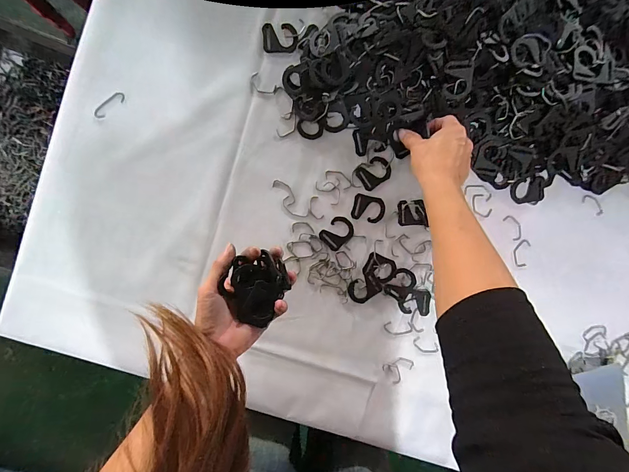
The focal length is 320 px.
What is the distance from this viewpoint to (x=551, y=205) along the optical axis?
17.93 inches

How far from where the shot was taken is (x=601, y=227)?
0.465 meters

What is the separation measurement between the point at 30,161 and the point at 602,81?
0.808 metres

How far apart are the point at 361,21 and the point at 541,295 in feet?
1.472

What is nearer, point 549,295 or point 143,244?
point 143,244

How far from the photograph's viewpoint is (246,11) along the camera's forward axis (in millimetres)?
403

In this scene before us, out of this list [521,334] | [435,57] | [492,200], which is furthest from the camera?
[492,200]

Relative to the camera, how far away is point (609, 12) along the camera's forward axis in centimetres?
40.5

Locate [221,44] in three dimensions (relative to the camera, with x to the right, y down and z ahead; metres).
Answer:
(-0.116, -0.239, 0.405)

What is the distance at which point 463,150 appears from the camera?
0.360 metres

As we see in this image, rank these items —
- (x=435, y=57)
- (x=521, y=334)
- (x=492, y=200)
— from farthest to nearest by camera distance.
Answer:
(x=492, y=200), (x=435, y=57), (x=521, y=334)

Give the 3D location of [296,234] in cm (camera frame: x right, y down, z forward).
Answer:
(-2.4, -0.2, 43.5)

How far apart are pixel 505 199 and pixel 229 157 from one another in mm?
380

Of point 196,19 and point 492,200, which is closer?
point 196,19

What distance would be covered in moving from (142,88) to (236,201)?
0.179 meters

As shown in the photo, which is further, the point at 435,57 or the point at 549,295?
the point at 549,295

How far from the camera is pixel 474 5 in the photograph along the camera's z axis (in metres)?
0.378

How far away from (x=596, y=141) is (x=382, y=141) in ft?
0.928

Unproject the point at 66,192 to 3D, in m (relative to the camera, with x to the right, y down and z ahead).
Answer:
(-0.312, -0.054, 0.406)

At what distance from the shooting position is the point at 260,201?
16.91 inches

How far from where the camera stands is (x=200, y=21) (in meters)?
0.399

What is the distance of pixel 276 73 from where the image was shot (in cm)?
40.9

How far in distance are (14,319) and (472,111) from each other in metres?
0.657
